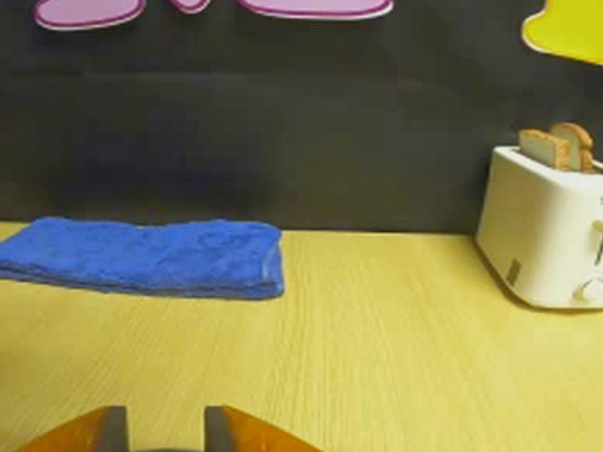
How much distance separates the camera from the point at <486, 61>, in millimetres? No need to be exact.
525 mm.

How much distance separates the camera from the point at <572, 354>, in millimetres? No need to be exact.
397 mm.

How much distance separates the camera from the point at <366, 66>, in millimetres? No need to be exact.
526 mm.

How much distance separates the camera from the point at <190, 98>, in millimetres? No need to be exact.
533 mm.

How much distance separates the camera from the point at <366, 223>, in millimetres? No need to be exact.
645 mm.

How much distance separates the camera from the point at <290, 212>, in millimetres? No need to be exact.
625 mm.

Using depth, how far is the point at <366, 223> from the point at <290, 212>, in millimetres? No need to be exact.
102 mm.

